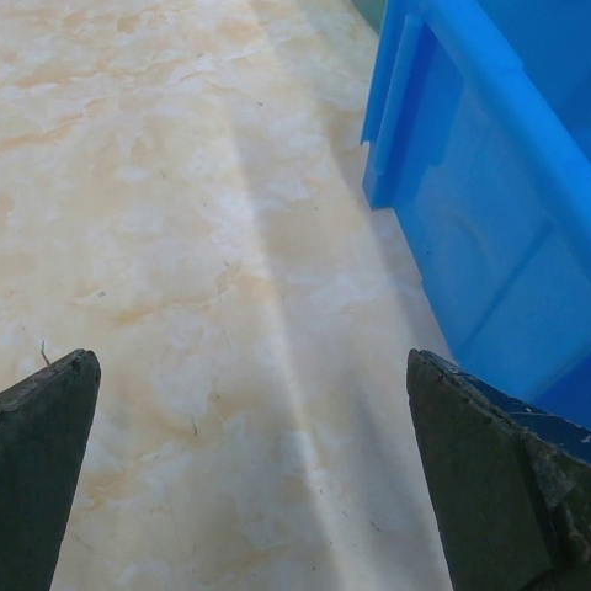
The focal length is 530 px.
Aligning the TCP with the blue bin at x=515, y=80 requires a shift to the right.
Projected onto the approach axis, the distance from the fingertips to the blue bin at x=515, y=80 comes to 4 centimetres.
